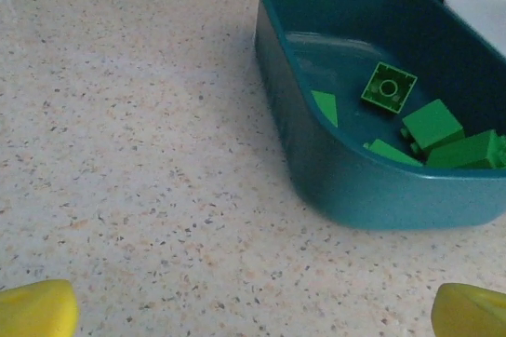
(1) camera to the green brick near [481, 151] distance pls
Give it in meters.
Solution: approx. 0.20 m
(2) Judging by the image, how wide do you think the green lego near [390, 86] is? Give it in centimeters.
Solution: approx. 3 cm
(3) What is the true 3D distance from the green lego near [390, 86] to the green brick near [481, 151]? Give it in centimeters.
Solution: approx. 10 cm
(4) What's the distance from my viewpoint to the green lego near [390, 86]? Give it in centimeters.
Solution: approx. 29 cm
